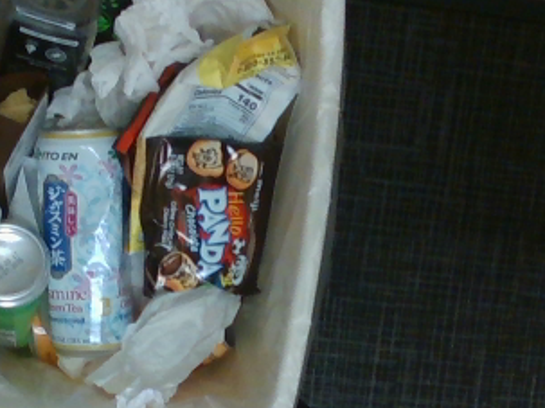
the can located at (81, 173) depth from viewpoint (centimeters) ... 67.1
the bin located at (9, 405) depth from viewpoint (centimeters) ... 63.5
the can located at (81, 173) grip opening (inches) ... 1.9
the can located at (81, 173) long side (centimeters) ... 14.3
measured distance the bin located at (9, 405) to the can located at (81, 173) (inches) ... 5.9
